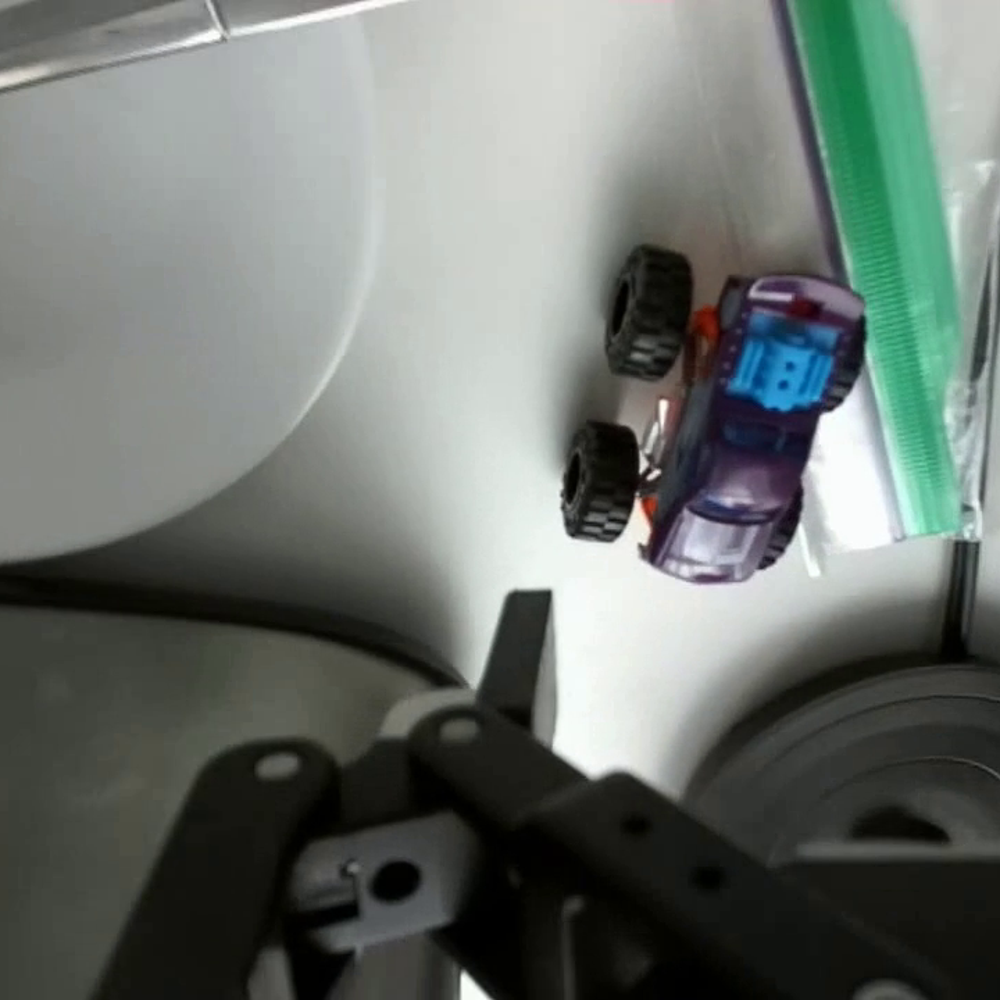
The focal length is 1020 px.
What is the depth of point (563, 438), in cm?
22.8
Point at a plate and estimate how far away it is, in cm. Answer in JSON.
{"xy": [109, 224], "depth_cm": 18.2}
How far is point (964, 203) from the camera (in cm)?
22.4
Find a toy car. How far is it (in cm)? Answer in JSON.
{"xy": [770, 345], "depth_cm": 18.4}
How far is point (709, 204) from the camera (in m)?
0.211
